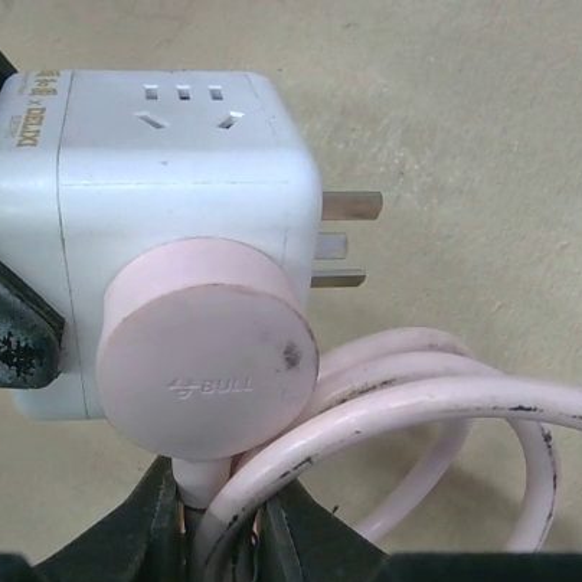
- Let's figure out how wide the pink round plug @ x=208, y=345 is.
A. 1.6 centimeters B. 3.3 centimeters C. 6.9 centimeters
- B
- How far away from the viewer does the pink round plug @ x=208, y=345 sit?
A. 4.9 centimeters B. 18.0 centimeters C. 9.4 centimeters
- C
